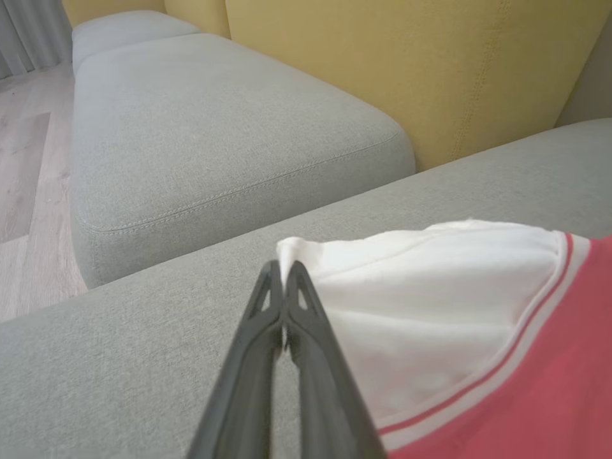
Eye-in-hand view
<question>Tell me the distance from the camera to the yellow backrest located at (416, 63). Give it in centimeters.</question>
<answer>54.4 cm</answer>
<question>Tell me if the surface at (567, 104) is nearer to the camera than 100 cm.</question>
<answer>yes</answer>
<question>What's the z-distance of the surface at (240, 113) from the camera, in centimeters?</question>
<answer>52.4 cm</answer>
